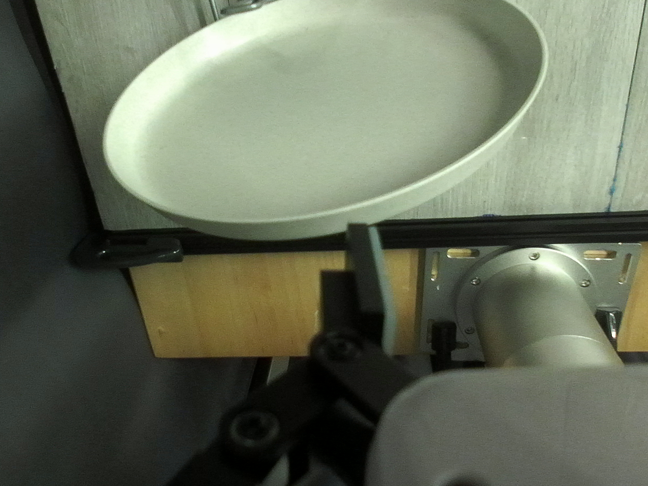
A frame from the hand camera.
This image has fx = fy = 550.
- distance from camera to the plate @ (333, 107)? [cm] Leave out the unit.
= 33.9
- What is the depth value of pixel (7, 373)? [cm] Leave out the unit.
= 40.8
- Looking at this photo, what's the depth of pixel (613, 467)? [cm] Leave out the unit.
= 6.8
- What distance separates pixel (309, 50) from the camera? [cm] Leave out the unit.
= 39.8
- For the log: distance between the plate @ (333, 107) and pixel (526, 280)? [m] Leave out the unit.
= 0.233
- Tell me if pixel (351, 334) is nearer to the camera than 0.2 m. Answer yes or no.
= Yes.
